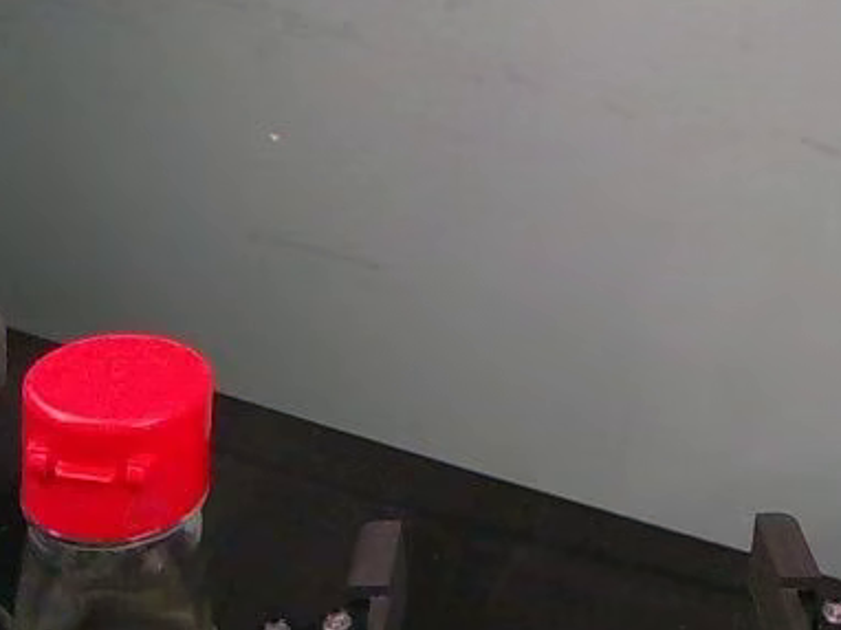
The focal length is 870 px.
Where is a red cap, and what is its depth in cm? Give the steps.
Position in the image: (115, 406)
Edges: (114, 541), (118, 336)
Span in pixels = √((118 − 114)² + (541 − 336)²) = 205 px
Physical span ≈ 3.3 cm
Depth = focal length × physical span / span in pixels = 870 × 3.3 / 205 = 14.0 cm
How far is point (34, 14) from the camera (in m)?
0.71
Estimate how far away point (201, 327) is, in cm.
77.7
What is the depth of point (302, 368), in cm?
76.8
